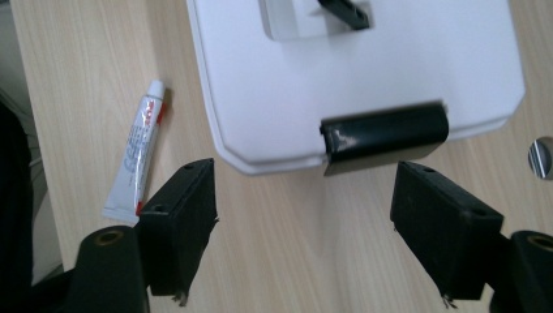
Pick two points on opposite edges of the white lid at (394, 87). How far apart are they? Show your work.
Physical size ≈ 17.5 cm
Edges: (201, 87), (523, 87)
Apparent size = 523 − 201 = 322 px
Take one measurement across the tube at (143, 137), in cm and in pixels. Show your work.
Physical size ≈ 13.6 cm
Edges: (119, 220), (160, 81)
Apparent size = √((160 − 119)² + (220 − 81)²) = 145 px
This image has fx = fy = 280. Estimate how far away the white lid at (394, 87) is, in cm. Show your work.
Distance from the camera = focal length × physical size ÷ apparent size = 280 × 17.5 ÷ 322 = 15.2 cm
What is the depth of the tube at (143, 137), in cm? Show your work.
Distance from the camera = focal length × physical size ÷ apparent size = 280 × 13.6 ÷ 145 = 26.3 cm
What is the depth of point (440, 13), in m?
0.155
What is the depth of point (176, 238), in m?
0.069
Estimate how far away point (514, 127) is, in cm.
31.8
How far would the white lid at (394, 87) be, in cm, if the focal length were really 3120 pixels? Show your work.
Distance from the camera = focal length × physical size ÷ apparent size = 3120 × 17.5 ÷ 322 = 169.6 cm
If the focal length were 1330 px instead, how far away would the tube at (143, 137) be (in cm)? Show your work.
Distance from the camera = focal length × physical size ÷ apparent size = 1330 × 13.6 ÷ 145 = 124.7 cm
